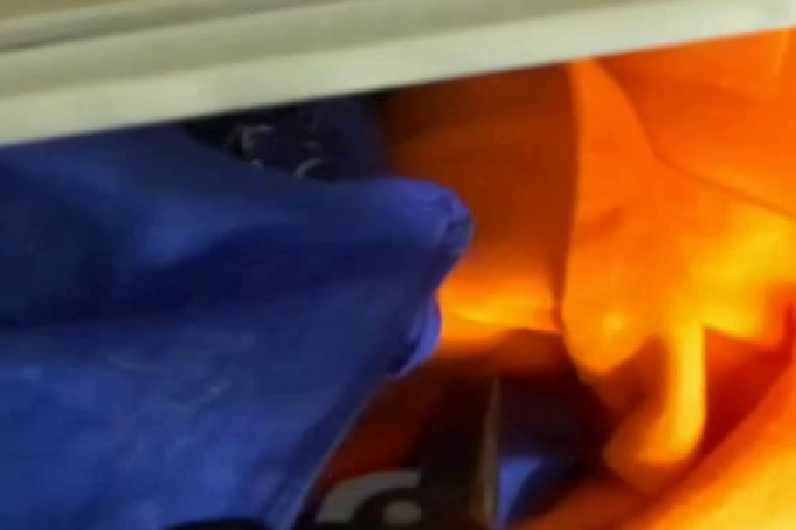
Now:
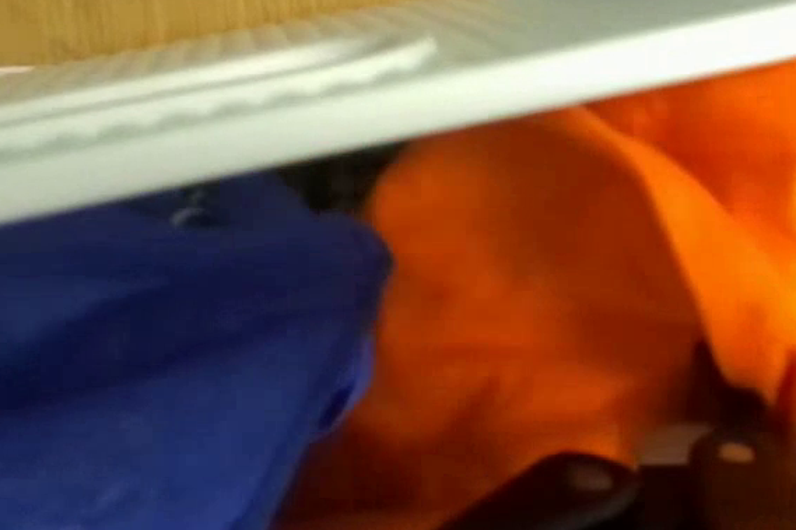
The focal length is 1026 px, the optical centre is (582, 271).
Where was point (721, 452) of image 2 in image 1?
on the gripper
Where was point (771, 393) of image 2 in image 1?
moved
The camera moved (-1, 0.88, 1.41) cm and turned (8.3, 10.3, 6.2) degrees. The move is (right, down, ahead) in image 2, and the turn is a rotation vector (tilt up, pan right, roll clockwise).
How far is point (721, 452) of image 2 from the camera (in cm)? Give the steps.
Match in image 1: it moves with the camera, so can't triangulate
Depth ≈ 12.7 cm
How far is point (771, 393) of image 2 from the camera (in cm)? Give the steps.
Match in image 1: it moved, so can't triangulate
Depth ≈ 14.3 cm
